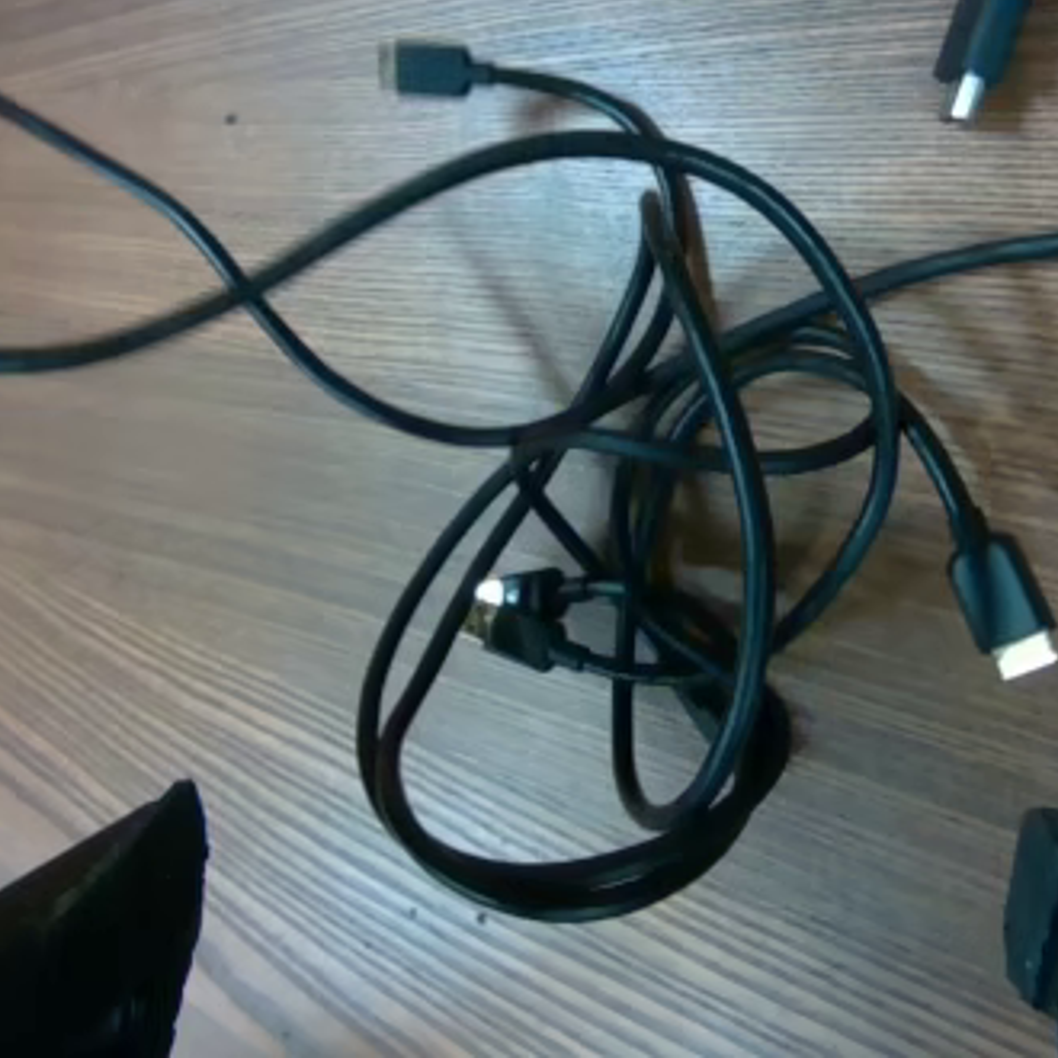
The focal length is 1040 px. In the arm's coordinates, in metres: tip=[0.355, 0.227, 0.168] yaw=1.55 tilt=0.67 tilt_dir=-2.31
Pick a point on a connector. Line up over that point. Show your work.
Connector: pixel (998, 591)
Where the gripper would land: (992, 632)
Offset right in the image ≈ 0.001 m
Offset up in the image ≈ 0.009 m
Image right, in the arm's axes = (cos(yaw), sin(yaw)) = (cos(1.55), sin(1.55)) = (0.021, 1.000)
Image up, in the arm's axes = (-sin(yaw), cos(yaw)) = (-1.000, 0.021)
Move = offset right × image right + offset up × image up = 0.001 × (0.021, 1.000) + 0.009 × (-1.000, 0.021) = (-0.009, 0.001) m
Goal = tip + move = (0.355, 0.227) + (-0.009, 0.001) = (0.346, 0.228) m
Length of the move = √((-0.009)² + 0.001²) = 0.009 m
Lined up before the move (within 0.02 m)? 0.009 < 0.02, so yes
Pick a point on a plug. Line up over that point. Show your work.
Plug: pixel (428, 68)
Where the gripper would land: (992, 632)
Offset right in the image ≈ -0.179 m
Offset up in the image ≈ 0.165 m
Image right, in the arm's axes = (cos(yaw), sin(yaw)) = (cos(1.55), sin(1.55)) = (0.021, 1.000)
Image up, in the arm's axes = (-sin(yaw), cos(yaw)) = (-1.000, 0.021)
Move = offset right × image right + offset up × image up = -0.179 × (0.021, 1.000) + 0.165 × (-1.000, 0.021) = (-0.169, -0.176) m
Goal = tip + move = (0.355, 0.227) + (-0.169, -0.176) = (0.186, 0.051) m
Length of the move = √((-0.169)² + (-0.176)²) = 0.244 m
Lined up before the move (within 0.02 m)? 0.244 ≥ 0.02, so no
